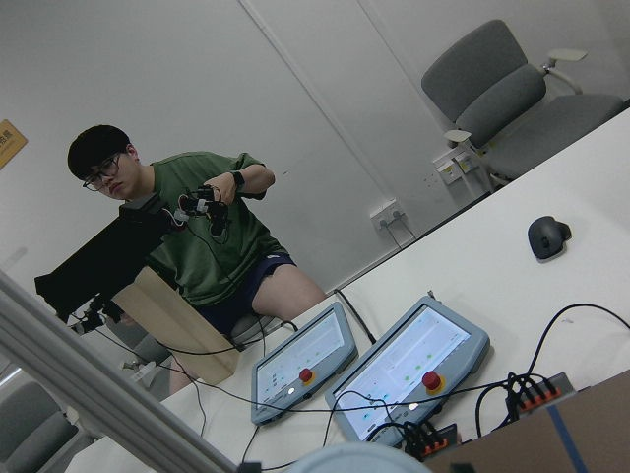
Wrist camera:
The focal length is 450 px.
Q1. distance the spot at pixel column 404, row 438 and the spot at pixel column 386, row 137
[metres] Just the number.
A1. 1.82

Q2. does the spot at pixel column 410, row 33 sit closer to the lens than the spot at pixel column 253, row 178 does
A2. no

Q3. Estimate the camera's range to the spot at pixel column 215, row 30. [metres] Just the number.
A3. 2.10

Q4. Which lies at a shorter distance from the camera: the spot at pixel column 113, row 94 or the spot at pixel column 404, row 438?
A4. spot at pixel column 404, row 438

